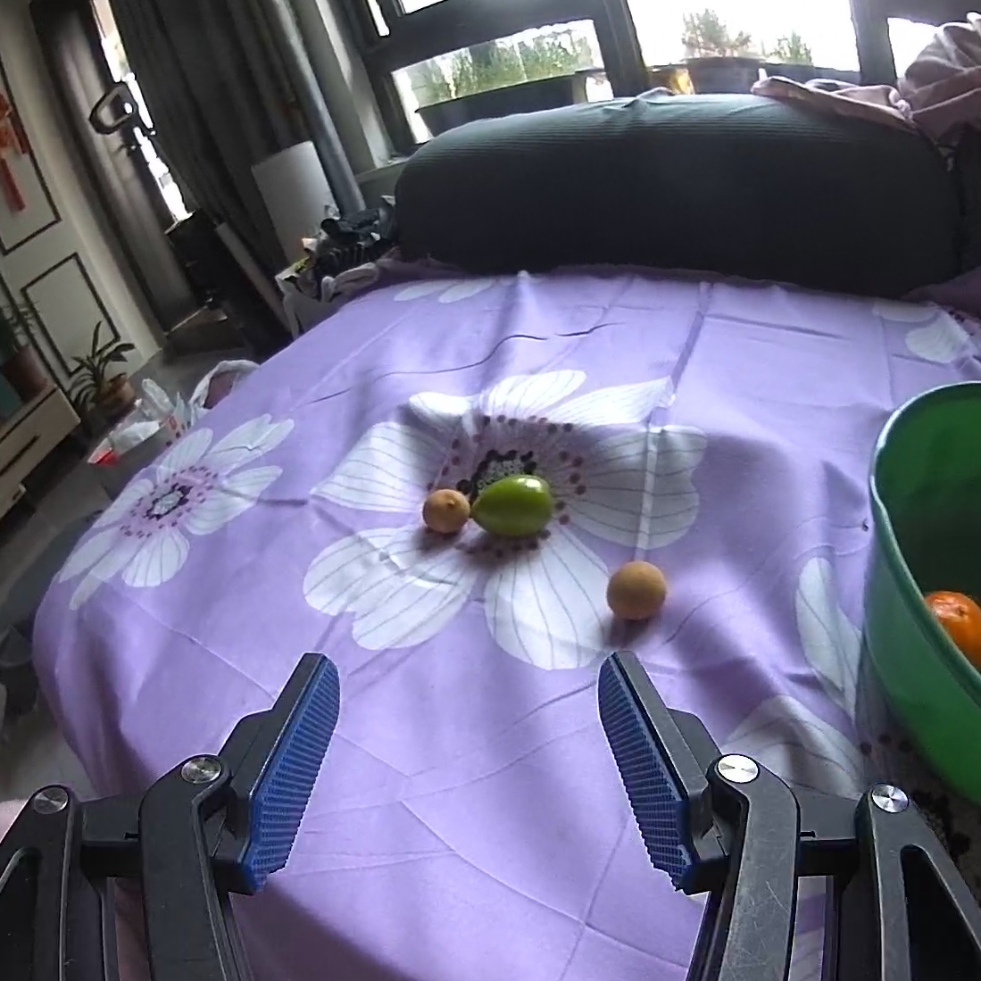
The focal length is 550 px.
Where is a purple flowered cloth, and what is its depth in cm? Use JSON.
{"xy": [468, 901], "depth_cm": 15.0}
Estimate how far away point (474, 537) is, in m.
0.315
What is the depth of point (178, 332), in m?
2.220
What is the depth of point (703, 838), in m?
0.064
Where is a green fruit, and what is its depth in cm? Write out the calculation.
Pixel: (518, 506)
Endpoints: (473, 506), (553, 506)
Apparent size = 553 − 473 = 80 px
True size ≈ 4.4 cm
Distance = focal length × true size ÷ apparent size = 550 × 4.4 ÷ 80 = 30.2 cm
